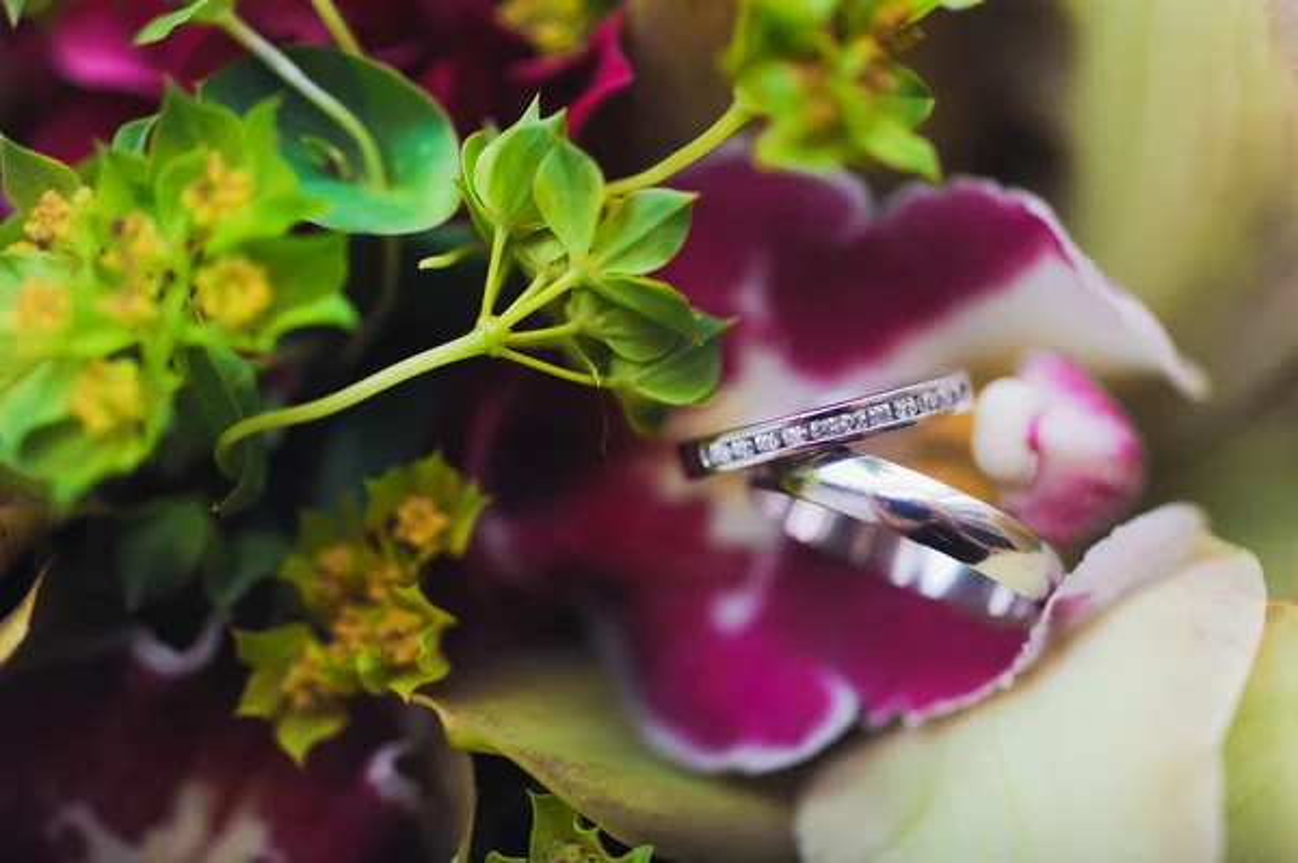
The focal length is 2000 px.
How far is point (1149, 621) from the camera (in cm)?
13.1
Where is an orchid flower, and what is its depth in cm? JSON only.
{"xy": [790, 349], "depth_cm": 15.0}
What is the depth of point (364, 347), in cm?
14.2
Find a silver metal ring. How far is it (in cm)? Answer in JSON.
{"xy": [911, 533], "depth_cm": 13.5}
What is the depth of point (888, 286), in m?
0.148
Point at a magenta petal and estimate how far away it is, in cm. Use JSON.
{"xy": [901, 280], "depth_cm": 14.7}
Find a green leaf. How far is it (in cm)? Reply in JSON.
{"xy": [386, 122], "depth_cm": 13.3}
